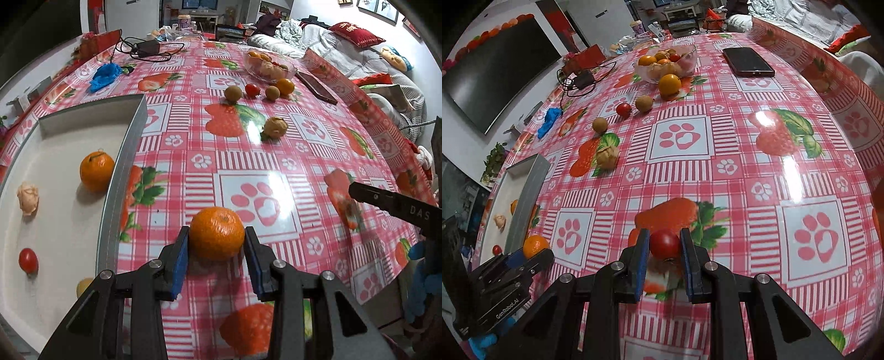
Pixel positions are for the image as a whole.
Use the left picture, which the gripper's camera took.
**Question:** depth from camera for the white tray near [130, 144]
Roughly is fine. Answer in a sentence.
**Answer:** I'd estimate 14 cm.

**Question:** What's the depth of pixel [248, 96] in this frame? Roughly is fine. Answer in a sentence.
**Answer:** I'd estimate 25 cm.

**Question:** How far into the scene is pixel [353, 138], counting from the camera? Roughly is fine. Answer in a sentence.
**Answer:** The camera is 25 cm from pixel [353, 138].

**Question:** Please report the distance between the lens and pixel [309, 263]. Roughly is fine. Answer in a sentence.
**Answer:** The camera is 12 cm from pixel [309, 263].

